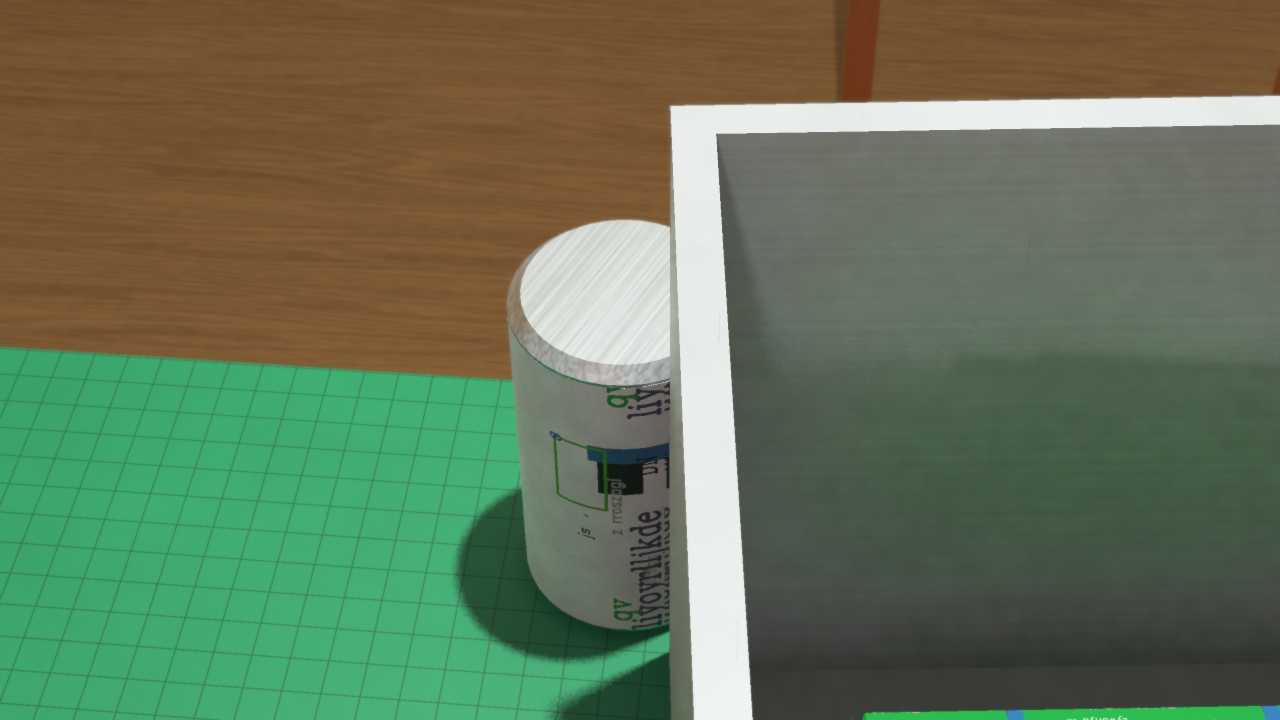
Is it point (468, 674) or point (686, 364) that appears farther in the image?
point (468, 674)

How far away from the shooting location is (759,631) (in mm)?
602

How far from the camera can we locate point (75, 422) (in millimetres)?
695

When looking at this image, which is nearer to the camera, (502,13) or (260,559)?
(260,559)

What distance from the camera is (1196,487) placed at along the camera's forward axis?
0.555 m

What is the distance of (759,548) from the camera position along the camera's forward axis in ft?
1.878

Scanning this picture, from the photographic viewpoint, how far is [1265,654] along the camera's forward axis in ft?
2.016

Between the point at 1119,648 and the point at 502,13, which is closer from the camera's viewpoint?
the point at 1119,648

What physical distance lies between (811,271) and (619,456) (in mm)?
101

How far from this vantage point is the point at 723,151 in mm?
463

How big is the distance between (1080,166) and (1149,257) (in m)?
0.037

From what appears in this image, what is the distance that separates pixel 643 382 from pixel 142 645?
7.80 inches

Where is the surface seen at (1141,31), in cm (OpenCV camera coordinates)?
(49.1, -32.2, 195.8)

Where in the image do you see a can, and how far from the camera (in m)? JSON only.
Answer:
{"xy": [596, 420], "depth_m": 0.556}

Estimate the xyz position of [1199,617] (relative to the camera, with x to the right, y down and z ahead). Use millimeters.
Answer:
(168, 77, 600)

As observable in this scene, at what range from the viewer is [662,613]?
0.623 meters

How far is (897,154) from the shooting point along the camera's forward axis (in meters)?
0.465

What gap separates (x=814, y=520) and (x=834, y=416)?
44 mm
